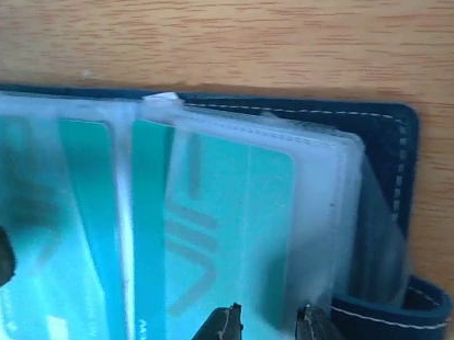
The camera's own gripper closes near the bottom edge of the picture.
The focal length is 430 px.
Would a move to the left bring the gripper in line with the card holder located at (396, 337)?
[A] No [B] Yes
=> A
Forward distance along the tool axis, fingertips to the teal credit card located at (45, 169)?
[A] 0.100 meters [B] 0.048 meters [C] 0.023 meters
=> B
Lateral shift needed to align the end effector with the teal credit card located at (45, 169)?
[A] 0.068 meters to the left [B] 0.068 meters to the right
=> A
